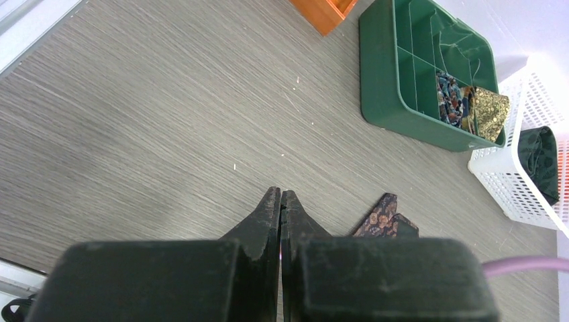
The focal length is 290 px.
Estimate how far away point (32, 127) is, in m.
0.253
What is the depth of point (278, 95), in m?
0.396
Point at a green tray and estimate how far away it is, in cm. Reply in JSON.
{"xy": [419, 23], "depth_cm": 52.7}
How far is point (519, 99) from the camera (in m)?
0.572
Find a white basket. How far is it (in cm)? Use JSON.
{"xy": [494, 176], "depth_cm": 56.7}
